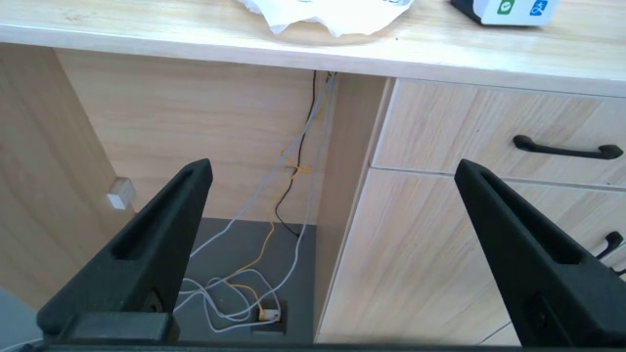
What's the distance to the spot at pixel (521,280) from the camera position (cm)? About 9.3 centimeters.
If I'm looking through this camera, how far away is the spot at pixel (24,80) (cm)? 78.4 centimeters or so.
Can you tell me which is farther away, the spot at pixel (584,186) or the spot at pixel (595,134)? The spot at pixel (584,186) is further away.
